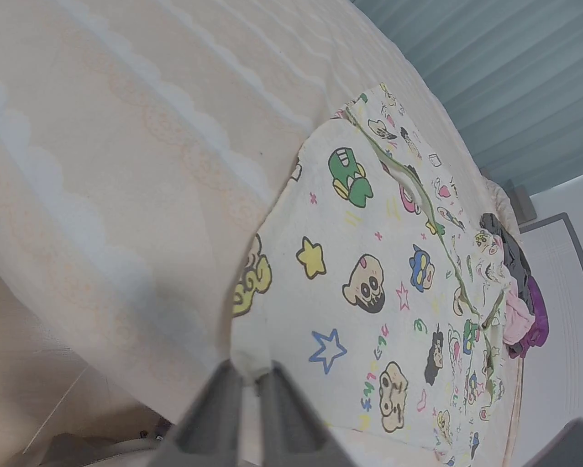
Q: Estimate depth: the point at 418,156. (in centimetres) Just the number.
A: 34.1
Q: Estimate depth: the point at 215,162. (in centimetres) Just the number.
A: 11.3
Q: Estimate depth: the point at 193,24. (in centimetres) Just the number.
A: 14.4
